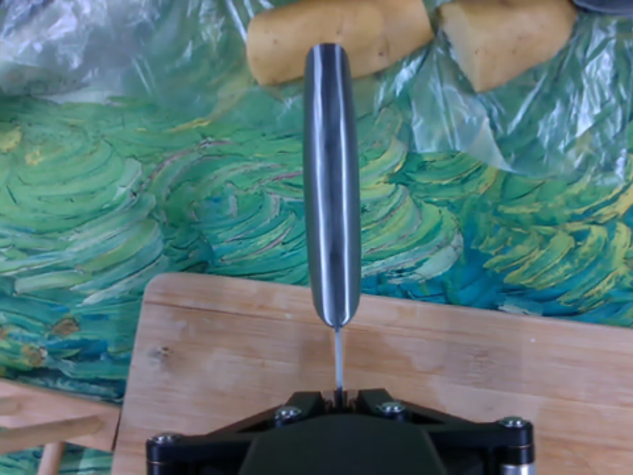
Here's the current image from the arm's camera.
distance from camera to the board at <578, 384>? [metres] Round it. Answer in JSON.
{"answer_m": 0.29}
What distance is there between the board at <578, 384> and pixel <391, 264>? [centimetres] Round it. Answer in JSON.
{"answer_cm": 11}
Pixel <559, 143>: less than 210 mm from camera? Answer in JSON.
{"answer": false}
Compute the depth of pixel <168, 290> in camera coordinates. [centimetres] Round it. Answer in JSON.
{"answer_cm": 31}
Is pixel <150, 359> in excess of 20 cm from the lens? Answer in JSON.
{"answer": true}
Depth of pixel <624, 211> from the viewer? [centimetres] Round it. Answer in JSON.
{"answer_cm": 33}
